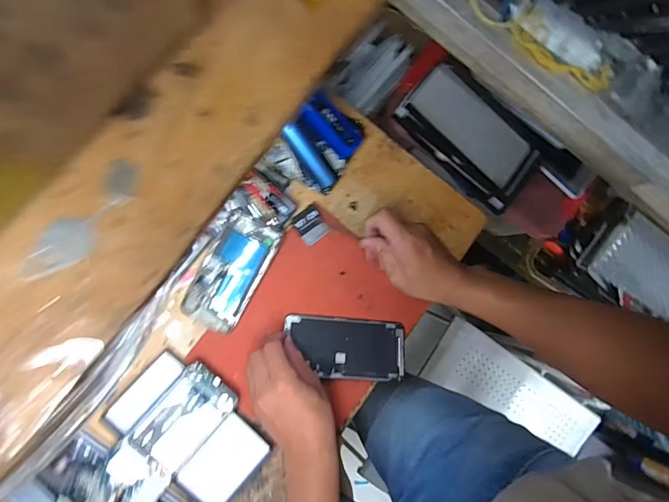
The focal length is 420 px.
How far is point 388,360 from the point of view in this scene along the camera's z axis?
0.518m

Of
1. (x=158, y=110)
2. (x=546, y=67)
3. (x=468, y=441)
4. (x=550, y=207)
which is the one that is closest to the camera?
(x=158, y=110)

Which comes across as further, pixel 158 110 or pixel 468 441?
pixel 468 441

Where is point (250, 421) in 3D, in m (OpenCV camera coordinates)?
(-0.100, 0.201, 0.485)

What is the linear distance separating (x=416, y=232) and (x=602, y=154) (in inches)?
7.11

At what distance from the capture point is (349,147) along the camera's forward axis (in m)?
0.508

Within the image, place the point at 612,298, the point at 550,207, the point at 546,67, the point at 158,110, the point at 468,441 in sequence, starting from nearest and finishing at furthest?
the point at 158,110, the point at 546,67, the point at 468,441, the point at 550,207, the point at 612,298

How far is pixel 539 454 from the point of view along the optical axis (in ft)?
1.601

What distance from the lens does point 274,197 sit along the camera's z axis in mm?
516

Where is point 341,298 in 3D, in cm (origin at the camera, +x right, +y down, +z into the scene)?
(0.8, 6.0, 52.9)

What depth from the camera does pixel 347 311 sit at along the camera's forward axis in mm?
529

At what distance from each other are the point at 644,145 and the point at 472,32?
17.1cm

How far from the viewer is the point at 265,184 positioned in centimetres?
51.6

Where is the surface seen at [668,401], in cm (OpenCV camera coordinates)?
(25.6, 11.6, 33.7)

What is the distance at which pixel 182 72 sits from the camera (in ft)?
0.417

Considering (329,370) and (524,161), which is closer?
(329,370)

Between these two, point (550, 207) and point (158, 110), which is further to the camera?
point (550, 207)

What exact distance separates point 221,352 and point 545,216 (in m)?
0.515

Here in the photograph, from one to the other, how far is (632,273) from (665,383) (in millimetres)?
443

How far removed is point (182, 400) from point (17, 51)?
46.0cm

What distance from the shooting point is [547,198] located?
65.1 centimetres

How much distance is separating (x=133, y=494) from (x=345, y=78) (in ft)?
2.012

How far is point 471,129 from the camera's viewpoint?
568mm
